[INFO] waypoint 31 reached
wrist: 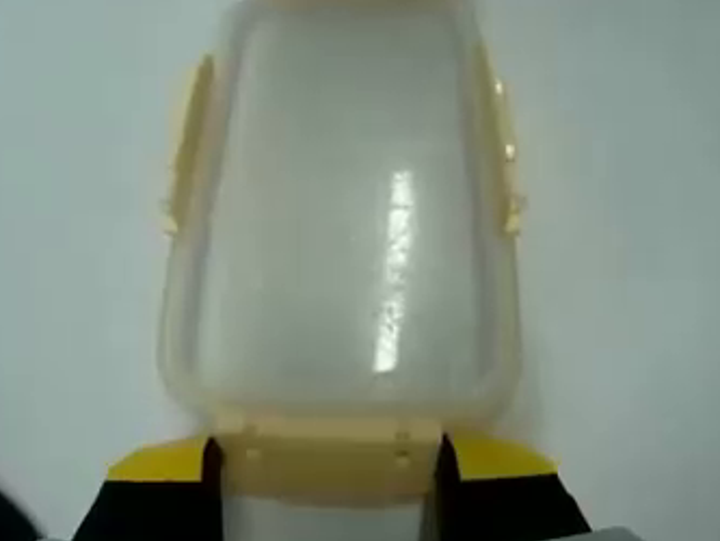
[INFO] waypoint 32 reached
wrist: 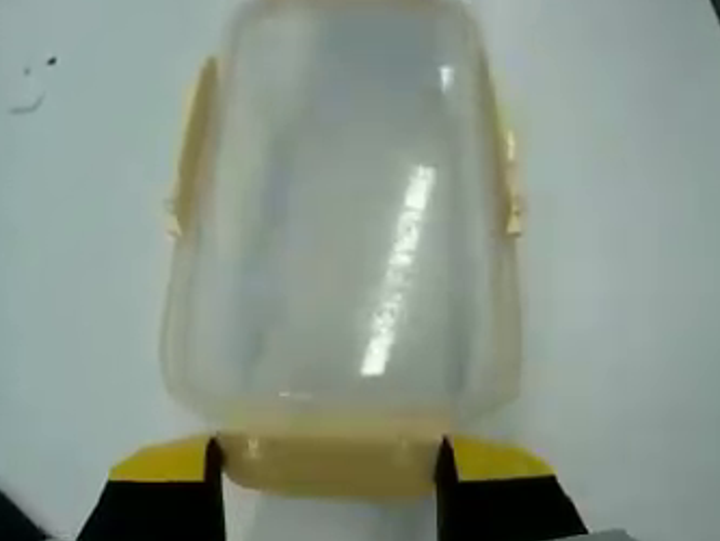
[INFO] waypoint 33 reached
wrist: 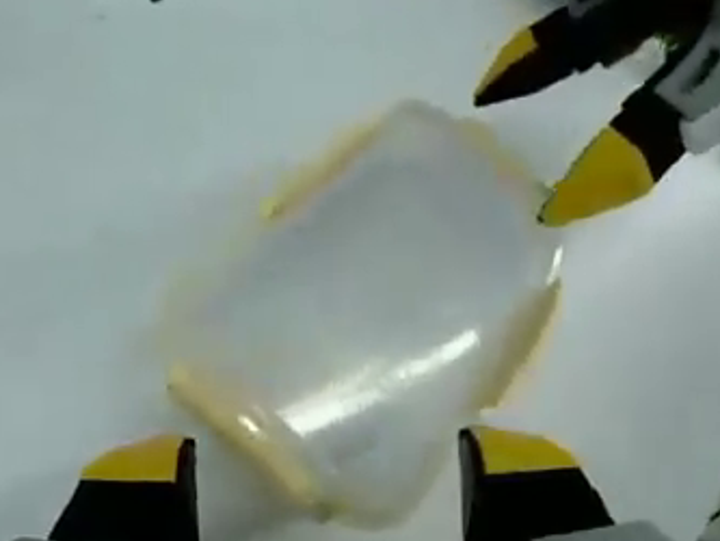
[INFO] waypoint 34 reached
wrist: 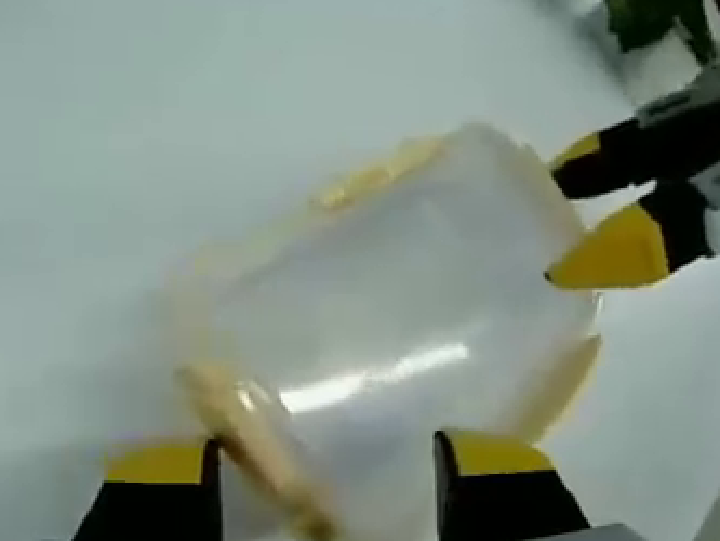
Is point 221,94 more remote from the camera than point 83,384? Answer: Yes.
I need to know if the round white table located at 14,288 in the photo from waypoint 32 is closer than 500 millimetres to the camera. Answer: Yes.
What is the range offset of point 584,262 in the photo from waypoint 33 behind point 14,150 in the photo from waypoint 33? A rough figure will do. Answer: Roughly 123 millimetres.
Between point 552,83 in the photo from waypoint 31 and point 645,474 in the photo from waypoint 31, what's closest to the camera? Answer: Point 645,474 in the photo from waypoint 31 is nearer the lens.
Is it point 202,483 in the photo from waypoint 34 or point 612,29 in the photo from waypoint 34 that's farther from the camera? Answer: My answer is point 612,29 in the photo from waypoint 34.
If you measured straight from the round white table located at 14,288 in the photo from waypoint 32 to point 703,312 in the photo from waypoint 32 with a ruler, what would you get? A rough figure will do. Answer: Best guess: 433 millimetres.
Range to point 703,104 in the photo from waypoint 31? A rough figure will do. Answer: It's 159 millimetres away.
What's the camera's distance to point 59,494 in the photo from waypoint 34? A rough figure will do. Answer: Around 131 millimetres.
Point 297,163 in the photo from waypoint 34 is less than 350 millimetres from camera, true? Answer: Yes.
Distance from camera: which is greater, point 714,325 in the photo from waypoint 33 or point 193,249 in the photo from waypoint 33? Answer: Point 714,325 in the photo from waypoint 33 is the farther one.
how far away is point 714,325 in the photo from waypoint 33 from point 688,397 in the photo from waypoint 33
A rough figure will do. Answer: roughly 110 millimetres
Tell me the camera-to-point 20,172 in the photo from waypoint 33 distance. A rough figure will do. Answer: Maybe 192 millimetres.
